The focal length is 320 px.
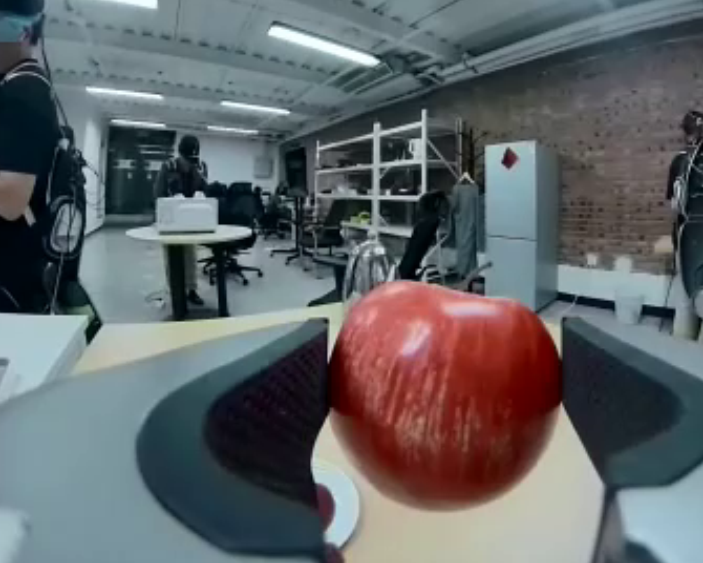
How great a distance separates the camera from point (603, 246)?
89.08 inches

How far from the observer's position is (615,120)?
5.997 feet

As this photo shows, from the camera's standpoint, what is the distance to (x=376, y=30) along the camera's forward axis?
2382mm

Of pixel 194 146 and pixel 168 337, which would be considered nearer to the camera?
pixel 168 337

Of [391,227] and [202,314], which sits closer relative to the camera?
[202,314]

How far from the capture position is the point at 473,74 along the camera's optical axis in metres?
2.810

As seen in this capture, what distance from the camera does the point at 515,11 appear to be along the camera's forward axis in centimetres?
192.1

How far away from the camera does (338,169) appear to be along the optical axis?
466.3 cm

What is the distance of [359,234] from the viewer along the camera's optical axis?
16.138ft

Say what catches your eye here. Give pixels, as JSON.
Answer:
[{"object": "apple", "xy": [441, 389]}, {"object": "plate", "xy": [345, 507]}]

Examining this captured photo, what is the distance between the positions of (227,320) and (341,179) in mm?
4629

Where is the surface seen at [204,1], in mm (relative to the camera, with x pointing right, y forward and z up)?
(-1620, 2262, 2456)

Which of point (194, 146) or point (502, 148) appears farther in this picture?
point (194, 146)

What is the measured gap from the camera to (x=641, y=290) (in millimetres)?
2063

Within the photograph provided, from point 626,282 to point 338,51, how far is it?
347.1 centimetres

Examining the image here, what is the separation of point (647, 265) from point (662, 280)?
7.02 inches

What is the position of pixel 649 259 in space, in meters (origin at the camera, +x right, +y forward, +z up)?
(2.411, 1.942, -0.009)

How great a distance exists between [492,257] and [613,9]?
8.212 ft
